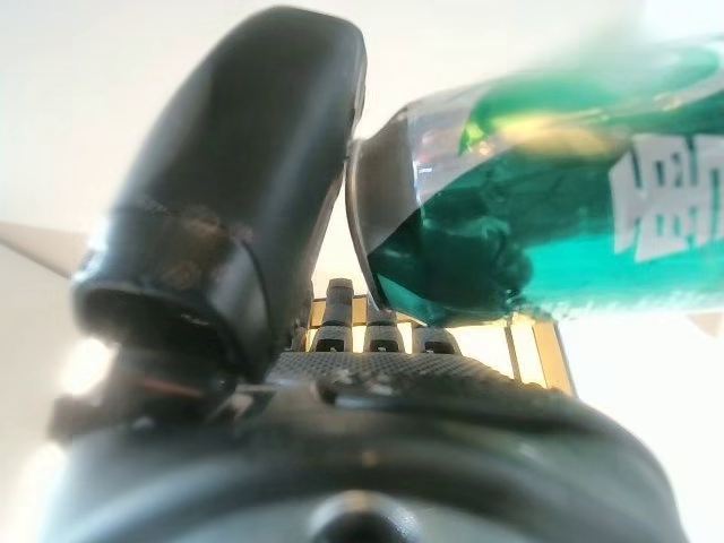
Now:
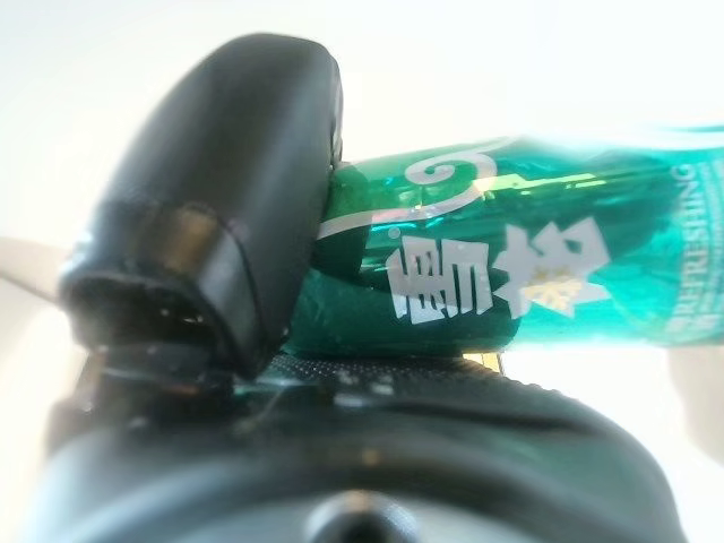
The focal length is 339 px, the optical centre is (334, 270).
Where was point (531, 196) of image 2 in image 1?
moved
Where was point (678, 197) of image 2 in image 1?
out of view
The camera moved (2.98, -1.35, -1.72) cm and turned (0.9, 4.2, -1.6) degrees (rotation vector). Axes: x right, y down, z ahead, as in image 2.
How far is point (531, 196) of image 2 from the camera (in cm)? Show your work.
In image 1: it moved, so can't triangulate
Estimated depth ~ 7.6 cm
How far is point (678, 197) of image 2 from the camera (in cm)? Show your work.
In image 1: out of view, so can't triangulate
Estimated depth ~ 7.2 cm
